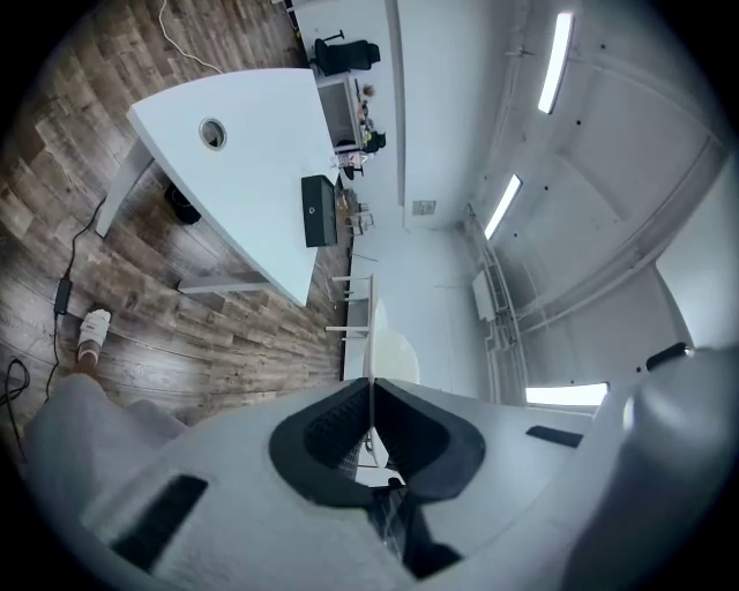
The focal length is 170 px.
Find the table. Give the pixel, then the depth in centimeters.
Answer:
(247, 162), 26.3 centimeters

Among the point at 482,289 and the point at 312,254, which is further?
the point at 482,289

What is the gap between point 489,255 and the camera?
3024mm

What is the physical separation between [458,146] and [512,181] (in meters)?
1.391

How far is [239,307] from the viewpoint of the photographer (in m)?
1.043

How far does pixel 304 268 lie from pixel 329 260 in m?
2.440

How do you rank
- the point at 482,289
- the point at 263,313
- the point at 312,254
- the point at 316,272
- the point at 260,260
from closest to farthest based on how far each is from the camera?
the point at 260,260 < the point at 312,254 < the point at 263,313 < the point at 316,272 < the point at 482,289

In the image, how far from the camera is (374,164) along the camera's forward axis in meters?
2.928

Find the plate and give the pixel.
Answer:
(397, 359)

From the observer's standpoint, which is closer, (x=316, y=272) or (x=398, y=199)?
(x=316, y=272)

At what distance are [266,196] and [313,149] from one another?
43.7 cm

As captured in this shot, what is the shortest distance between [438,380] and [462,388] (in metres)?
0.483

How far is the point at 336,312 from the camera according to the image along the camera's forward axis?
3.133 metres

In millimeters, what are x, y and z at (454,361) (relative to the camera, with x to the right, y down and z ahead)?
(1565, 1236, 2923)

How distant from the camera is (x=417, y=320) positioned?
3.314 meters

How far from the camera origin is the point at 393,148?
8.627 ft

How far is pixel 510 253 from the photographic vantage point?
2.662m

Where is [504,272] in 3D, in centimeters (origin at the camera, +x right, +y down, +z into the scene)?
(263.5, -43.1, 291.9)

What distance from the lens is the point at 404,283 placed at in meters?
3.663
